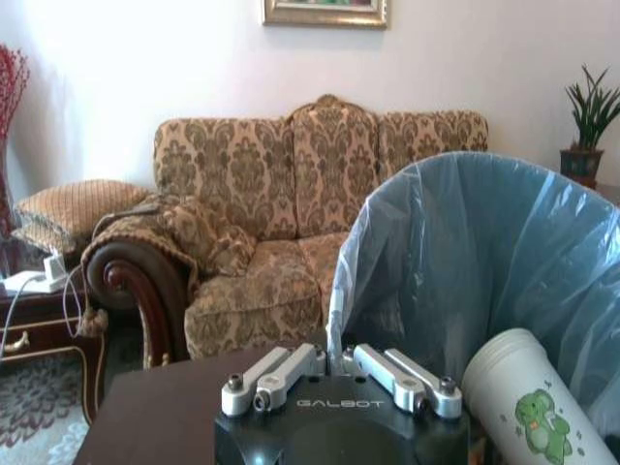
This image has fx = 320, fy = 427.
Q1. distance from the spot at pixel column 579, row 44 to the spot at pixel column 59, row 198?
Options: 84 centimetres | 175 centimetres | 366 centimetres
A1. 366 centimetres

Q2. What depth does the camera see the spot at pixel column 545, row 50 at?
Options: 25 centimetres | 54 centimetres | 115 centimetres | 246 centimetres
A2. 246 centimetres

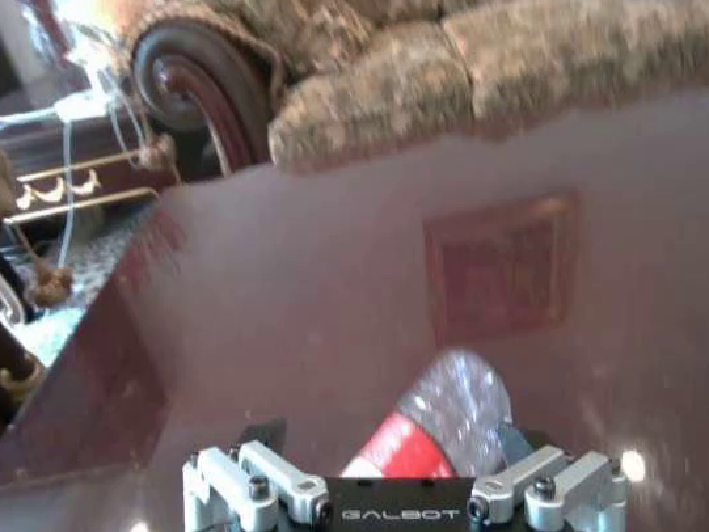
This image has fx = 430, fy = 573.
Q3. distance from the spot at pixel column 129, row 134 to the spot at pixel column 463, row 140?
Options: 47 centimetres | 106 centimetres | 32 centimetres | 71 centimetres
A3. 106 centimetres

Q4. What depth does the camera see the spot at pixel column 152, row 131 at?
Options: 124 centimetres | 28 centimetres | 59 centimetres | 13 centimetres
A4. 124 centimetres

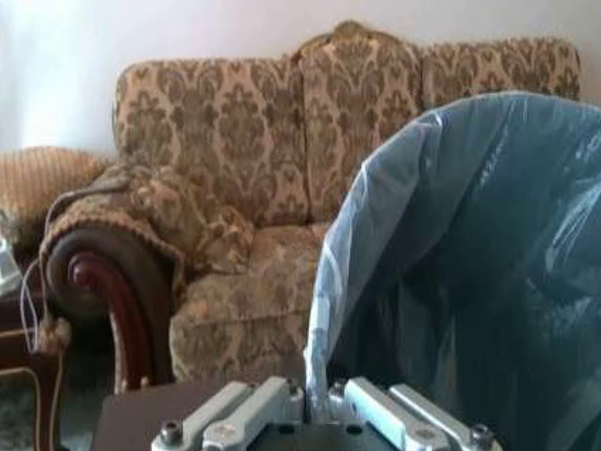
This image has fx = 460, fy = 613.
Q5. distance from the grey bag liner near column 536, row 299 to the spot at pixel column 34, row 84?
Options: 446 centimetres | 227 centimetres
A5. 227 centimetres

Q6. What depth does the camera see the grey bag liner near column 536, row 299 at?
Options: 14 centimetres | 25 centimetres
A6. 25 centimetres

